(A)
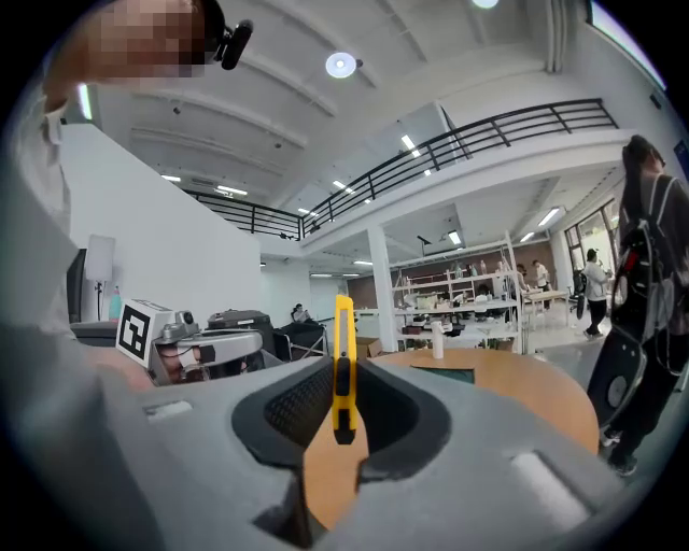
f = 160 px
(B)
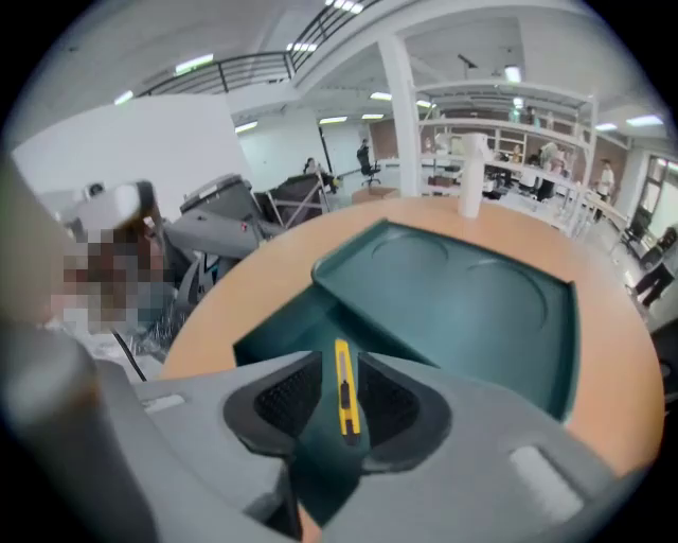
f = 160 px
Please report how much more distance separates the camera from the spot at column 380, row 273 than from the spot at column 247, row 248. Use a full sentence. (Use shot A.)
The camera's distance to the spot at column 380, row 273 is greater than its distance to the spot at column 247, row 248 by 2.6 ft.

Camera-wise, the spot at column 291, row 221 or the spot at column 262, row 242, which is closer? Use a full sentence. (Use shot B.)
Of the spot at column 291, row 221 and the spot at column 262, row 242, nearest the camera position is the spot at column 262, row 242.

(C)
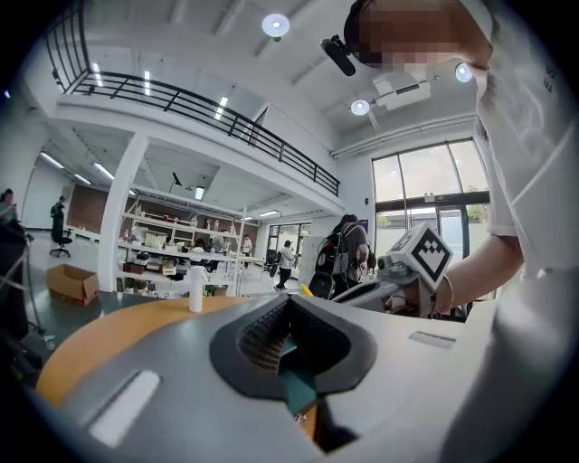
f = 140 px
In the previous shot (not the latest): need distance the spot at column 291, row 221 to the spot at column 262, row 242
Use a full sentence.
Measured point to point, the spot at column 291, row 221 and the spot at column 262, row 242 are 2.6 ft apart.

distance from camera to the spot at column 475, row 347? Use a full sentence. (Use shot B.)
In camera coordinates, the spot at column 475, row 347 has a depth of 0.3 ft.

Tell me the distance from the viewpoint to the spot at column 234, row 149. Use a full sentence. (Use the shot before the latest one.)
From the lens, the spot at column 234, row 149 is about 4.3 ft away.

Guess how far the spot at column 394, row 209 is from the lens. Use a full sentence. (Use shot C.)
The estimated depth of the spot at column 394, row 209 from the camera is 11.2 ft.

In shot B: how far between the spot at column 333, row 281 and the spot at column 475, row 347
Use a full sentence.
In the real scene, the spot at column 333, row 281 and the spot at column 475, row 347 are separated by 0.4 ft, point to point.

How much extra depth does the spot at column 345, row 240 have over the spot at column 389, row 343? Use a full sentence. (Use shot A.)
Relative to the camera, the spot at column 345, row 240 is deeper than the spot at column 389, row 343 by 3.0 ft.

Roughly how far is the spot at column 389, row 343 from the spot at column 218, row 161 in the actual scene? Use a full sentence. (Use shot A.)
Taking depth into account, the spot at column 389, row 343 and the spot at column 218, row 161 are 23.0 ft apart.

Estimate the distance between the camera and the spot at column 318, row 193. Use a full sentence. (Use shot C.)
The camera sees the spot at column 318, row 193 at a depth of 11.9 ft.

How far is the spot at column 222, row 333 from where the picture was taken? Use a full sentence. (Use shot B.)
The scene depth at the spot at column 222, row 333 is 0.8 ft.

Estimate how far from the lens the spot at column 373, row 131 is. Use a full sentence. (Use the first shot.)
In camera coordinates, the spot at column 373, row 131 has a depth of 10.7 ft.

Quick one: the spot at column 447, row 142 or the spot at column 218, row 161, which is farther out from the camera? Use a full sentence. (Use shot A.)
Of the two, the spot at column 218, row 161 and the spot at column 447, row 142, the farther is the spot at column 218, row 161.

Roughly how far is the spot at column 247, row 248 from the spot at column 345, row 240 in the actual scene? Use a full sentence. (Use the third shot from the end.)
In the real scene, the spot at column 247, row 248 and the spot at column 345, row 240 are separated by 6.9 ft, point to point.

